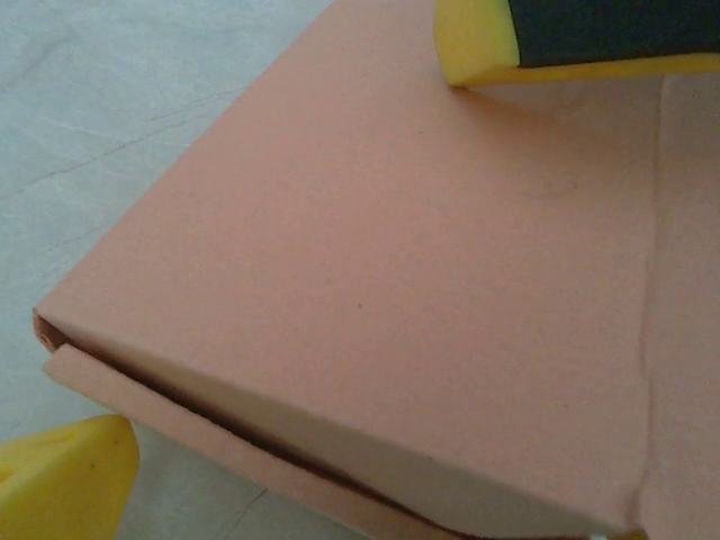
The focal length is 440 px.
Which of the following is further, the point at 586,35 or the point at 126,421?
the point at 126,421

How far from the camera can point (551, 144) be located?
0.091m

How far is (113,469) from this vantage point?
0.085 meters

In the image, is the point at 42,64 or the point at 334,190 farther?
the point at 42,64

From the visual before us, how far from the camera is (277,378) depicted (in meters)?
0.069

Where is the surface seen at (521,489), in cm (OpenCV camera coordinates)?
(2.3, 3.0, 6.1)

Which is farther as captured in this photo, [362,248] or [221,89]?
[221,89]

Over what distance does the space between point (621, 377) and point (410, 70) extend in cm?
8.0

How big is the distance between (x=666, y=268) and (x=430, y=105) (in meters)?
0.057

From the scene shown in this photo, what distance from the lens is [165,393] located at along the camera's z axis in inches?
3.21

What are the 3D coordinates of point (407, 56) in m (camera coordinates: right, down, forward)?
(0.013, -0.053, 0.109)

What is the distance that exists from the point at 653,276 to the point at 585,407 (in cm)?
2.9

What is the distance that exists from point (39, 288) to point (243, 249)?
0.082 metres

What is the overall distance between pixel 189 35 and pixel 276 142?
0.133 m

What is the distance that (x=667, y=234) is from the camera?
0.264 ft

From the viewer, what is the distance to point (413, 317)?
7.3 cm

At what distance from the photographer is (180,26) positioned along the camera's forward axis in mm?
194

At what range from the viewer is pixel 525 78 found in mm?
74

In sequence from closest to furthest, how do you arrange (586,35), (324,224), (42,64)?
1. (586,35)
2. (324,224)
3. (42,64)

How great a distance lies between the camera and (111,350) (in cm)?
7.7

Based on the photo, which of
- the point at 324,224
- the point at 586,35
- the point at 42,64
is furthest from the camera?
the point at 42,64

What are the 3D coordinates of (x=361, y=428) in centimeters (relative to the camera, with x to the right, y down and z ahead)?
(0.1, 2.3, 6.5)

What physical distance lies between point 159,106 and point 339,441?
152mm
